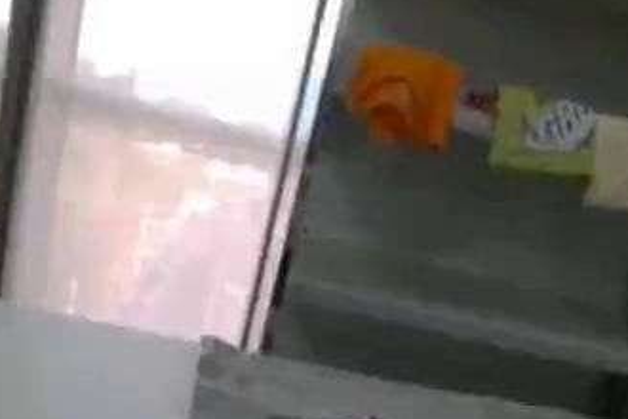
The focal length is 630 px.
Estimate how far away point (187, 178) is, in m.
1.647
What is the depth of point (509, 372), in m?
1.590
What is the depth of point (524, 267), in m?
1.567
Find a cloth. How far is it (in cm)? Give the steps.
Pixel: (404, 84)
Edge pixels: (348, 82), (454, 106)
Size in the image = sqrt((454 - 348)^2 + (106 - 82)^2) = 109 px
Physical size: about 18.6 cm
Depth = focal length * physical size / size in the image = 630 * 18.6 / 109 = 107.5 cm
